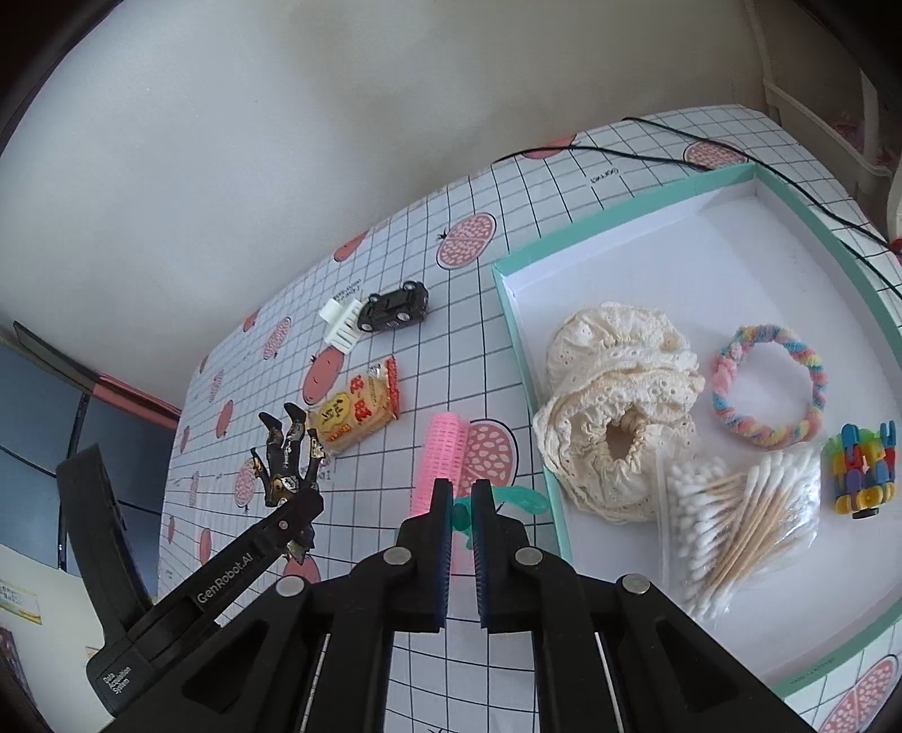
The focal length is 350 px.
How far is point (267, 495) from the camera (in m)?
0.193
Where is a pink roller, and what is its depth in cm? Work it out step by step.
Position in the image: (446, 438)
Edge pixels: (420, 461), (460, 472)
Size in pixels = sqrt((460 - 420)^2 + (472 - 461)^2) = 41 px
Real size ≈ 2.5 cm
Depth = focal length * real size / size in pixels = 350 * 2.5 / 41 = 21.3 cm
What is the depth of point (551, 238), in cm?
21.1
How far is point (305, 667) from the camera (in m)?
0.047
